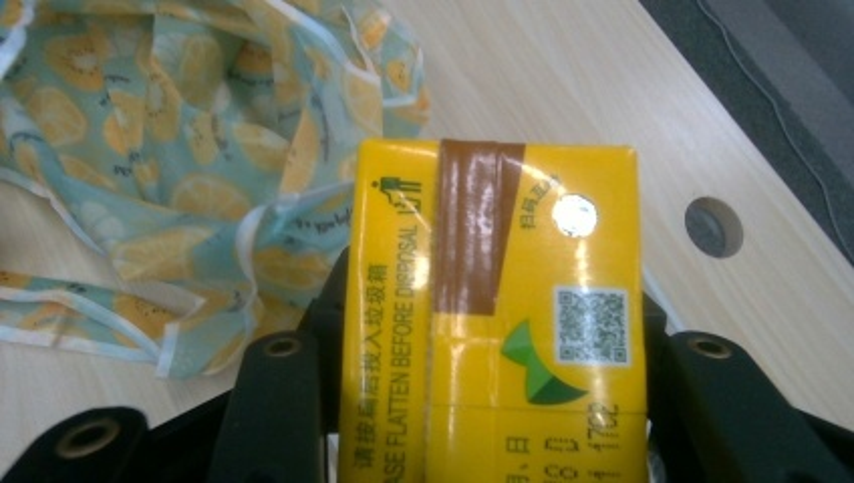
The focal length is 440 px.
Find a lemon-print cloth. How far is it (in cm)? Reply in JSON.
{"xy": [190, 109], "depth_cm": 22.6}
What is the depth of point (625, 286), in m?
0.075
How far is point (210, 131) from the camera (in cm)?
22.8
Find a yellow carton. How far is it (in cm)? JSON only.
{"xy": [494, 389], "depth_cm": 7.2}
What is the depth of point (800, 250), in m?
0.345
